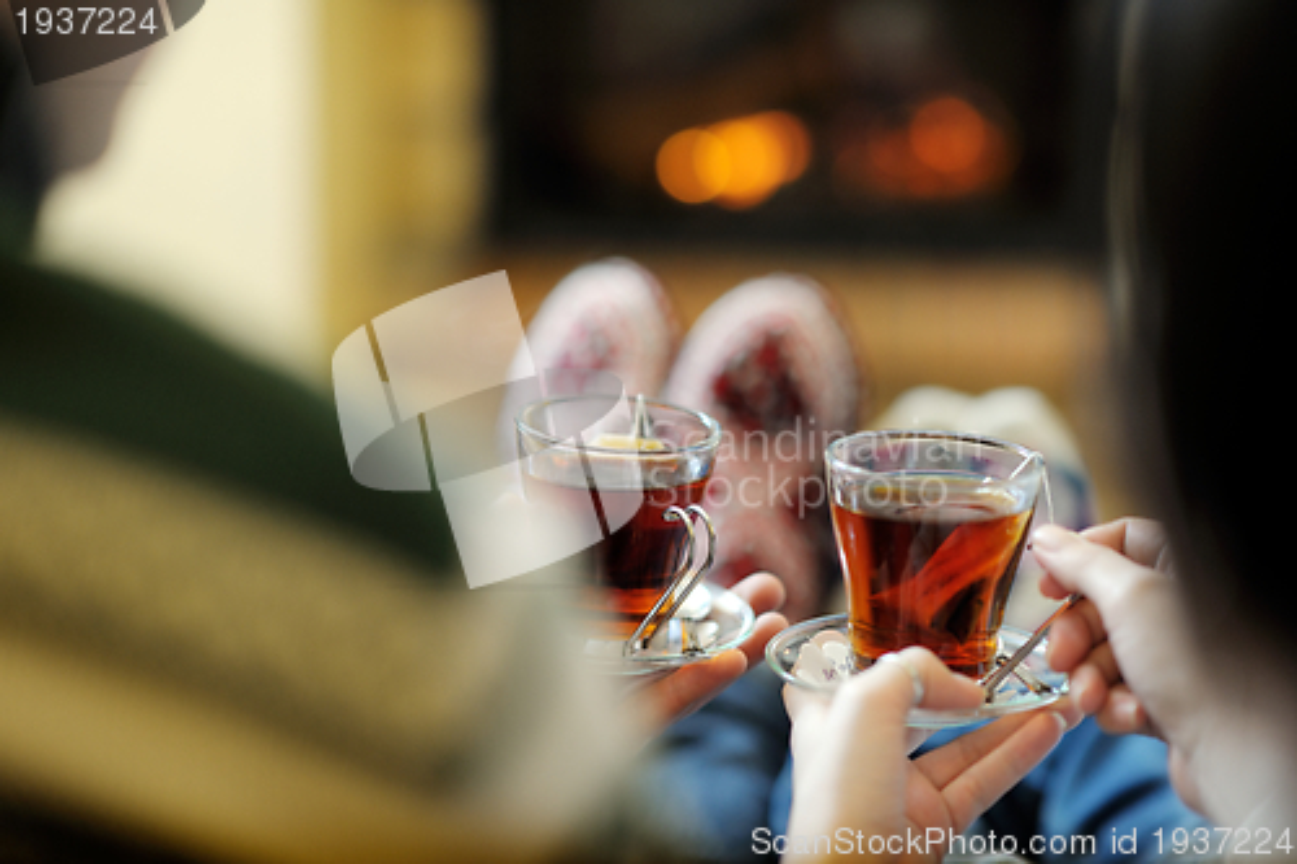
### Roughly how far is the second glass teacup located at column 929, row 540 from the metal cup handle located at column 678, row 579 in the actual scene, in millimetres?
106 mm

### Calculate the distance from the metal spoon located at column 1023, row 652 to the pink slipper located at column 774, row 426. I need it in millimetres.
513 mm

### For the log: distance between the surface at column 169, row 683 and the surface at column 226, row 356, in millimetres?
97 mm

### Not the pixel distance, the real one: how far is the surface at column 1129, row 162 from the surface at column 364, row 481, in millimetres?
237 mm

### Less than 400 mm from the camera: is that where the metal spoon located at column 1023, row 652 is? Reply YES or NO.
NO

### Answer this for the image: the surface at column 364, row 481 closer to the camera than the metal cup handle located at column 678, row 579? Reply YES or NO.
YES

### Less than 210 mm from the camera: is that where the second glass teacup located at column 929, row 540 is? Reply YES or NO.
NO

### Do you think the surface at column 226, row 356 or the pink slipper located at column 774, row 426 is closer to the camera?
The surface at column 226, row 356

